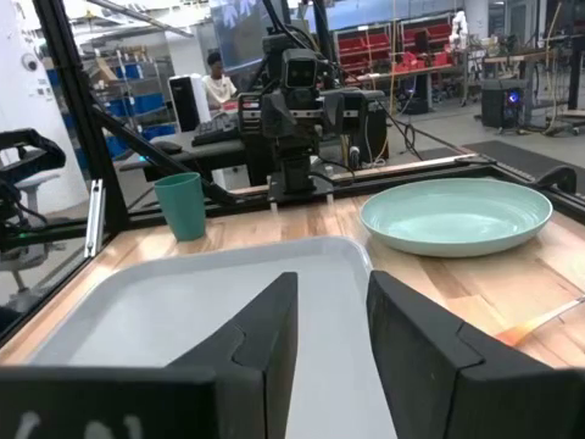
Q1. Horizontally, relative to the plate near (452, 217), is the cup left or right in the picture?
a: left b: right
A1. a

Q2. Is the cup too wide for fingers limited to a 3 cm opening?
a: Yes b: No
A2. a

